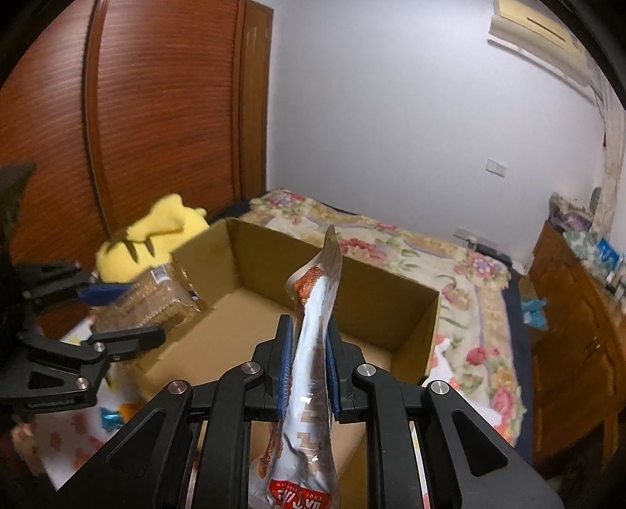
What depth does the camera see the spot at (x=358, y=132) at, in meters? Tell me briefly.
Estimated at 1.67 metres.
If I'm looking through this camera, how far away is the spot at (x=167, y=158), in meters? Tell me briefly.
Close to 0.77 metres.
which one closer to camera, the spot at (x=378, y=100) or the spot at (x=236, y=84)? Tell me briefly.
Closer: the spot at (x=236, y=84)
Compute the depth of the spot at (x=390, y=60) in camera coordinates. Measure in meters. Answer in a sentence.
It's 1.22 metres away.
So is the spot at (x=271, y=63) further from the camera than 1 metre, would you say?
yep
